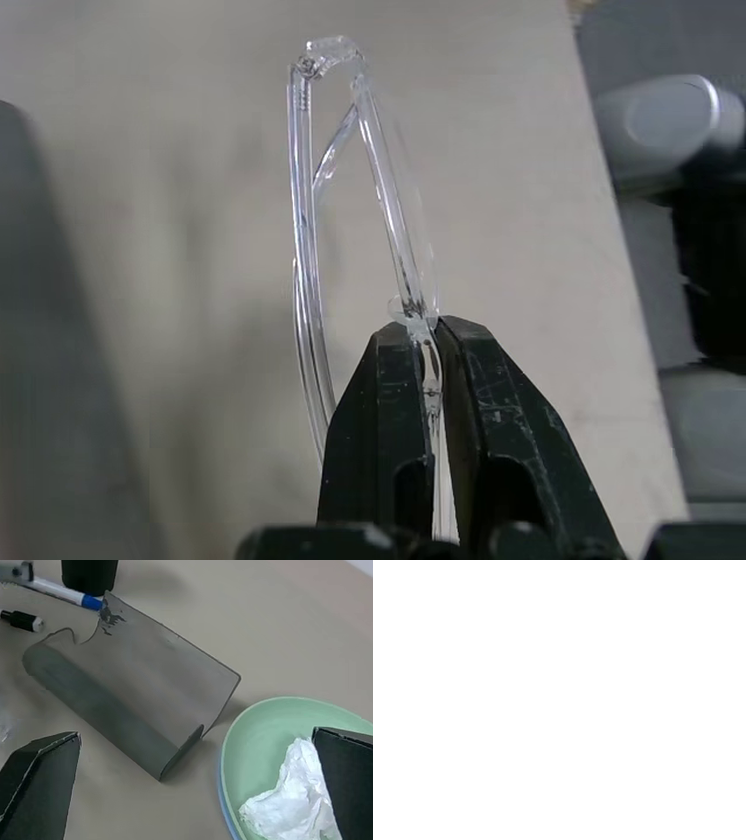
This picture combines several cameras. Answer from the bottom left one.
the green plate at (267,732) distance from lens (inches) = 11.5
the blue plate at (238,837) distance from lens (inches) = 8.8
point (96,664) distance from lens (inches) = 11.1
